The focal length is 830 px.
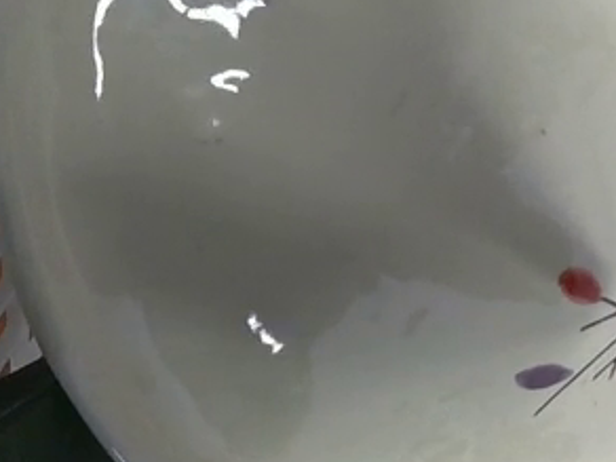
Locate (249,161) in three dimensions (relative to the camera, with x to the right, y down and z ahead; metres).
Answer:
(-0.008, -0.010, 0.114)

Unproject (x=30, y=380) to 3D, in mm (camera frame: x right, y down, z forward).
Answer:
(-35, 19, 112)

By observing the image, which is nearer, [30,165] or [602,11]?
[30,165]

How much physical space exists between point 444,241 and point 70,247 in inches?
2.19

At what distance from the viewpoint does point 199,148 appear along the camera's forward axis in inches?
4.37

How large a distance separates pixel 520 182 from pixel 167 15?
61 mm

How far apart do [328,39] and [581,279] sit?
2.60 inches

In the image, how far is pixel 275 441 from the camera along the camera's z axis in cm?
13.7

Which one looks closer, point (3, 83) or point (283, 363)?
point (3, 83)

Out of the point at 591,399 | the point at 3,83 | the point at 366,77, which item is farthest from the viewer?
the point at 591,399

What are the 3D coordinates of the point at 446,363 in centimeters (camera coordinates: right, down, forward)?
(2.4, 2.3, 14.1)

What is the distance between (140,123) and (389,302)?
1.95 inches

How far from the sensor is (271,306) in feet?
0.412

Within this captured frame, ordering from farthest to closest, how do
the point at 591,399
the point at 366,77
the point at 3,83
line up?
the point at 591,399 > the point at 366,77 > the point at 3,83

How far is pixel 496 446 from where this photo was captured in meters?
0.154

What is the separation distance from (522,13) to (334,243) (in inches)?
1.76

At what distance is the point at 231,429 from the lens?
0.435ft

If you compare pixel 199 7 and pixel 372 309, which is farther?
pixel 372 309

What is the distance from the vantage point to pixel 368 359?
0.136 metres

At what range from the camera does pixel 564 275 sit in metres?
0.142

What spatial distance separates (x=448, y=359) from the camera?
141 millimetres

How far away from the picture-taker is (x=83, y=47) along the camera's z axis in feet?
0.322

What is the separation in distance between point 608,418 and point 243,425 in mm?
75
